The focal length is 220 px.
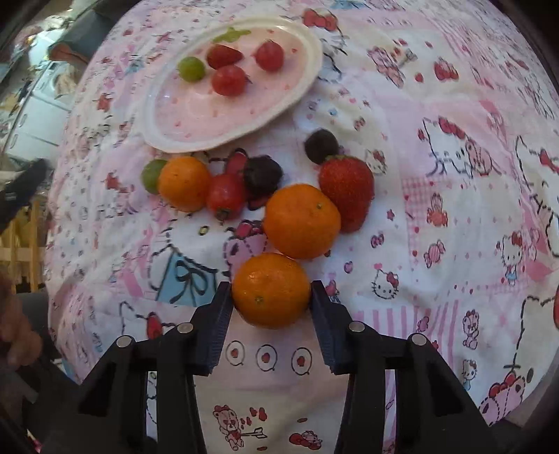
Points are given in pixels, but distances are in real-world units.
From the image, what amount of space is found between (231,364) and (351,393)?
0.335 ft

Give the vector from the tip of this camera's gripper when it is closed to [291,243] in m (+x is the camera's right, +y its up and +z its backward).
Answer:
(0.010, 0.030, 0.018)

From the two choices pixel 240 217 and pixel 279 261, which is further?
pixel 240 217

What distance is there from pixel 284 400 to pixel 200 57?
0.347 metres

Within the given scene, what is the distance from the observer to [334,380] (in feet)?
0.332

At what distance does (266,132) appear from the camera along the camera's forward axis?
15.5 cm

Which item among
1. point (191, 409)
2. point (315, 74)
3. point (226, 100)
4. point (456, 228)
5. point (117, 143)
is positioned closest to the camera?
point (191, 409)

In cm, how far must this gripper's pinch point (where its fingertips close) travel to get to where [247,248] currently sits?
3.2

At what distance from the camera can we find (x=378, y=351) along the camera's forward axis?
0.061 meters

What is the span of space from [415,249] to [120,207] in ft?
0.855

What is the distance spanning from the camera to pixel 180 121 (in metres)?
0.188

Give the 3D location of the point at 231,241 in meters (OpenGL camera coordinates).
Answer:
(-0.026, -0.006, -0.140)

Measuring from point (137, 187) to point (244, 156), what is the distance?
0.116 m

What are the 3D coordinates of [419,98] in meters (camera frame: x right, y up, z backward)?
(0.122, 0.111, -0.120)

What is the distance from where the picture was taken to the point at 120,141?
215 mm

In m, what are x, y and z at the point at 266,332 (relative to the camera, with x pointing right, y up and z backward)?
(-0.003, -0.063, -0.126)

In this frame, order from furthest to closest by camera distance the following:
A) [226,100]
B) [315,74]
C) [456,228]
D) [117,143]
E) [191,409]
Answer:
[117,143] > [226,100] > [315,74] > [456,228] > [191,409]

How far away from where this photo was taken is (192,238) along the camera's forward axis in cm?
14.7

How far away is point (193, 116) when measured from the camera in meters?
0.187

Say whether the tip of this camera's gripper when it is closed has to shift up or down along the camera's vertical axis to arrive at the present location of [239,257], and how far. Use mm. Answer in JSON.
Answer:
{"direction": "up", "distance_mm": 20}

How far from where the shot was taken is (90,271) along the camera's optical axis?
194 mm

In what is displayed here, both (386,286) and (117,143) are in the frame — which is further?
(117,143)

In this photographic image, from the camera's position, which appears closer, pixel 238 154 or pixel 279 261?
pixel 279 261

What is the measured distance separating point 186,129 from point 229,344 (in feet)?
0.629

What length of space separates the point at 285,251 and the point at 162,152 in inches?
6.16

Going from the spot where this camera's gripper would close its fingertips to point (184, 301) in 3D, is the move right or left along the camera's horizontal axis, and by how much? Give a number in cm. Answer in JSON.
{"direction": "left", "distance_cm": 6.2}

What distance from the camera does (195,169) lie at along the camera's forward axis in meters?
0.140
